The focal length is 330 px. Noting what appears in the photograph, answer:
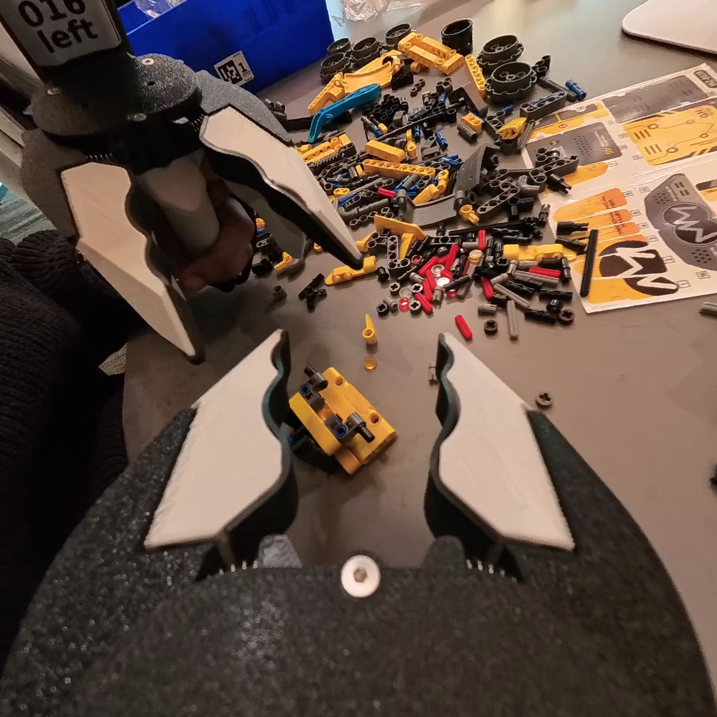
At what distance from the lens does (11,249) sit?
27.8cm

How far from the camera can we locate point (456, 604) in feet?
0.156

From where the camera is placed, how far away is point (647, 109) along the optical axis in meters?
0.227

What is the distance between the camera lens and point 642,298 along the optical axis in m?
0.165

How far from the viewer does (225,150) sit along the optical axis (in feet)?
0.495

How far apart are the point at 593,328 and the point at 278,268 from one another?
8.30 inches

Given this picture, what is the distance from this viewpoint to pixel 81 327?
10.18 inches

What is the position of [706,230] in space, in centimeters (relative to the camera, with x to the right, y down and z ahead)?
(18.5, -6.7, 17.1)

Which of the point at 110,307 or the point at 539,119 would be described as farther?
the point at 110,307

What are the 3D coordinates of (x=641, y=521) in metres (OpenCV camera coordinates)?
(0.109, 0.063, 0.123)

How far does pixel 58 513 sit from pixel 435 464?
0.229 metres

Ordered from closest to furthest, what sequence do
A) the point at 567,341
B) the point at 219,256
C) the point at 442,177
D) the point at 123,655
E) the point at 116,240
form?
the point at 123,655, the point at 116,240, the point at 567,341, the point at 219,256, the point at 442,177

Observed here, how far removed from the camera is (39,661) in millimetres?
47

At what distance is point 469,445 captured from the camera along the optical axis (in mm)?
79

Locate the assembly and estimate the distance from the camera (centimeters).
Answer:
(340,415), 17.5 centimeters

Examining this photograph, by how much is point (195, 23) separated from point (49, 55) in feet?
1.137

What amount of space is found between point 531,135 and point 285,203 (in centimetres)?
21.9

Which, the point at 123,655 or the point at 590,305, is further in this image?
the point at 590,305
